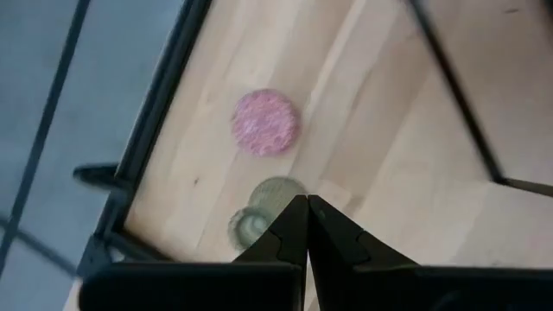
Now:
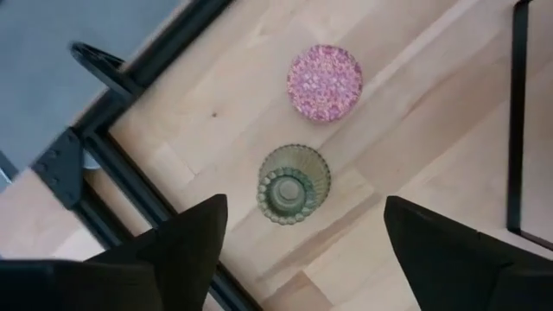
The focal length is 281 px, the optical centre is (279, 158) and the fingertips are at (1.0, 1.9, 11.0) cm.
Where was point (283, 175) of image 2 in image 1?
[245, 216]
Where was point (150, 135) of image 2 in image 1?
[155, 217]
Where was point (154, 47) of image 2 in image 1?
[130, 147]
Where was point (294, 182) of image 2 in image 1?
[256, 218]
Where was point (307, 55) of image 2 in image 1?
[241, 106]
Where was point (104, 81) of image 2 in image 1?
[103, 189]
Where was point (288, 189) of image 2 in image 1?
[253, 225]
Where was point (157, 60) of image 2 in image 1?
[138, 156]
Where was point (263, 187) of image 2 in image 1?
[233, 231]
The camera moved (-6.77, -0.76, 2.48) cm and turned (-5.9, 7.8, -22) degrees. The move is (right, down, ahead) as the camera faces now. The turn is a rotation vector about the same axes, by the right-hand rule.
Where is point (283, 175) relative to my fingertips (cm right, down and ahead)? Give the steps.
Match in image 1: (245, 216)
Lens distortion: small
Corrected for the turn = (245, 216) rotated by (5.9, -7.8, 22) degrees = (193, 164)
Shift in x = 193 − 283 = -90 px
Pixels from centre = 193 − 279 = -86 px
Depth = (focal length × move right − pixels from centre × move ahead) / shift = (281 × (-6.77) − (-86) × 2.48) / (-90) = (-1902.37 − (-213.28)) / (-90) = -1689.09 / (-90) = 18.8 cm
Right of the camera = (x − centre x) × depth / focal length = (283 − 279) × 18.8 / 281 = 0.3 cm
Down from the camera = (y − centre y) × depth / focal length = (175 − 158) × 18.8 / 281 = 1.1 cm
From the fingertips = (right, down, depth) − fingertips = (0.3, 1.1, 18.8) − (1.0, 1.9, 11.0) = (-0.7, -0.8, 7.8) cm
Between the fingers? no
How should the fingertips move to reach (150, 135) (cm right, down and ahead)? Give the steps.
Match in image 1: (155, 217)
Lens distortion: small
Corrected for the turn = (155, 217) rotated by (5.9, -7.8, 22) degrees = (99, 130)
Shift in x = 99 − 150 = -51 px
Pixels from centre = 99 − 279 = -180 px
Depth = (focal length × move right − pixels from centre × move ahead) / shift = (281 × (-6.77) − (-180) × 2.48) / (-51) = (-1902.37 − (-446.4)) / (-51) = -1455.97 / (-51) = 28.5 cm
Right of the camera = (x − centre x) × depth / focal length = (150 − 279) × 28.5 / 281 = -13.1 cm
Down from the camera = (y − centre y) × depth / focal length = (135 − 158) × 28.5 / 281 = -2.3 cm
From the fingertips = (right, down, depth) − fingertips = (-13.1, -2.3, 28.5) − (1.0, 1.9, 11.0) = (-14.1, -4.2, 17.5) cm
Between the fingers? no
